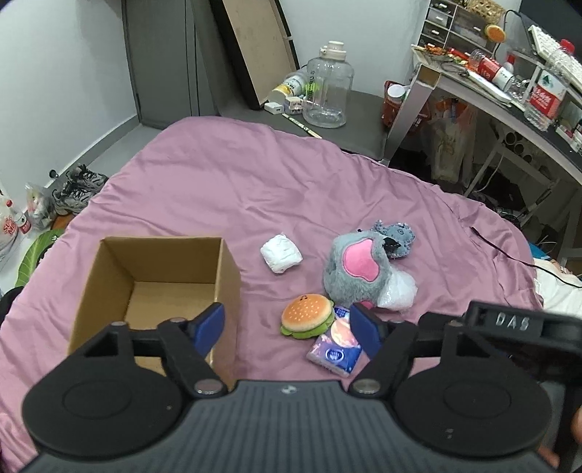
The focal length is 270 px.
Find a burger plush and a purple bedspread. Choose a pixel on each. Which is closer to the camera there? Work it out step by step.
Burger plush: at (308, 316), depth ≈ 28.0 cm
Purple bedspread: at (245, 183), depth ≈ 44.1 cm
Comparison: 28.0 < 44.1
Answer: burger plush
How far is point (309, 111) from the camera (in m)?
0.642
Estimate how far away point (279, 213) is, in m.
0.406
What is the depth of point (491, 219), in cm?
43.2
